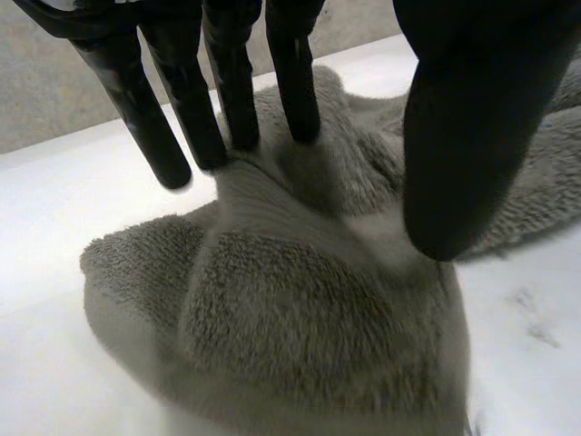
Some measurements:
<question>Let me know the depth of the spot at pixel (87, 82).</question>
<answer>61.1 cm</answer>
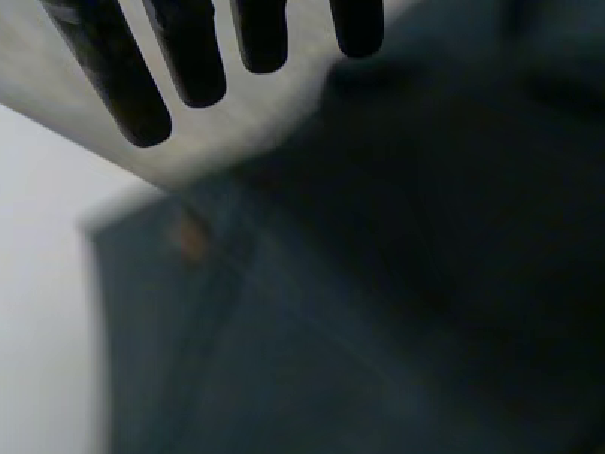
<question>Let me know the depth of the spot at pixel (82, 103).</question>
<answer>53.4 cm</answer>
